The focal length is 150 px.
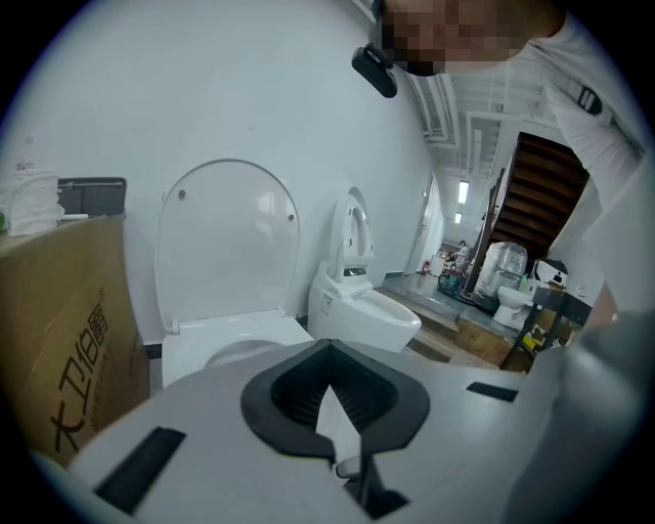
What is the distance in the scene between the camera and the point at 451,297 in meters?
2.040

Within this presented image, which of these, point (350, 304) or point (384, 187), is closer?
point (350, 304)

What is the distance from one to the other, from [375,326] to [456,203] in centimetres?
520.8

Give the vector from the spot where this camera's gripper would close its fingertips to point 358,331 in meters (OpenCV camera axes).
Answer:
(0.138, 0.275, 0.580)

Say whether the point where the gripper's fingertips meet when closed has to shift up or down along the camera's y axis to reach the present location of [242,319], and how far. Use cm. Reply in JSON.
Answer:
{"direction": "down", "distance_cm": 9.9}

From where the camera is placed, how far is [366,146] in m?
0.964

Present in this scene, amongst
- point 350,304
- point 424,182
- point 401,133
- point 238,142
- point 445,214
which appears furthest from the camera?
point 445,214

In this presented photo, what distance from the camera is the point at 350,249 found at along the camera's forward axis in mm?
793

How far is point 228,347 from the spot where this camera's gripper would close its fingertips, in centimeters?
34.0

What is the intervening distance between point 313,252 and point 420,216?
2352 mm

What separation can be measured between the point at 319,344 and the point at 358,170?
1.148 meters

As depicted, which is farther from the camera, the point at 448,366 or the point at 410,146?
the point at 410,146

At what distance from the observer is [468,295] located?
7.357ft

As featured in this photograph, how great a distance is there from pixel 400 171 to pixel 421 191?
1.009 metres

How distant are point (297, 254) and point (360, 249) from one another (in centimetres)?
61.8

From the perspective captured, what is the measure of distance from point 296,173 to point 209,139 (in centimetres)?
40.4

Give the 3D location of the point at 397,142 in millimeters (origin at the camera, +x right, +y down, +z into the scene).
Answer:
(697, -1196, 1245)

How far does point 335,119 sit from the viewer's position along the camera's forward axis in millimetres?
709

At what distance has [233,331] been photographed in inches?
12.82

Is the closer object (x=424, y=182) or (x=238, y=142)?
(x=238, y=142)

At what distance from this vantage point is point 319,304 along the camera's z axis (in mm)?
824

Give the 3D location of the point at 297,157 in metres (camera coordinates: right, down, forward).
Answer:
(-0.147, -0.507, 0.656)

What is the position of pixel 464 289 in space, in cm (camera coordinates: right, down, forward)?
(270.8, 54.1, 247.1)

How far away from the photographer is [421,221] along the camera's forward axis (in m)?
2.469

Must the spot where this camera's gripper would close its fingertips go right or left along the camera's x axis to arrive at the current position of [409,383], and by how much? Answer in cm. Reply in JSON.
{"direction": "right", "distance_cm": 2.9}

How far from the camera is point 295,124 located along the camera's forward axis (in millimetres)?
581

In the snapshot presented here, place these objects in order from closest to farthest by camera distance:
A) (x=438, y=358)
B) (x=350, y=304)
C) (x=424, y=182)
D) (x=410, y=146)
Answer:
(x=350, y=304) < (x=438, y=358) < (x=410, y=146) < (x=424, y=182)
